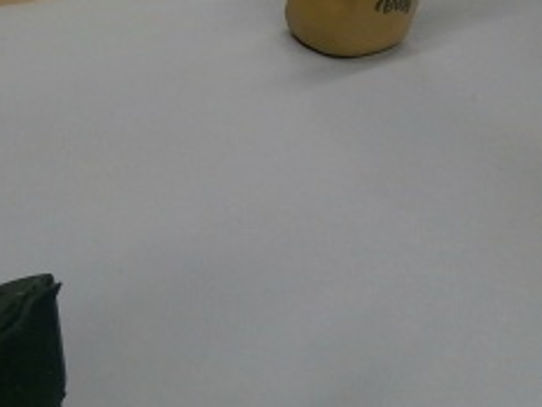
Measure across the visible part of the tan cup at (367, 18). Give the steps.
Real span ≈ 7.6 cm
Opposite edges: (288, 18), (410, 18)
Span in pixels = 410 - 288 = 122 px
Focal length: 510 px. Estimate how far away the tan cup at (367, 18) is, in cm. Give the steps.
Depth = focal length × real span / span in pixels = 510 × 7.6 / 122 = 31.8 cm
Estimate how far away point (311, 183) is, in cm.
22.7
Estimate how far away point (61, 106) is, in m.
0.258
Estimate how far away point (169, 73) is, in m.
0.291
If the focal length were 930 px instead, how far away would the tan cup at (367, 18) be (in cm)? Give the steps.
Depth = focal length × real span / span in pixels = 930 × 7.6 / 122 = 57.9 cm
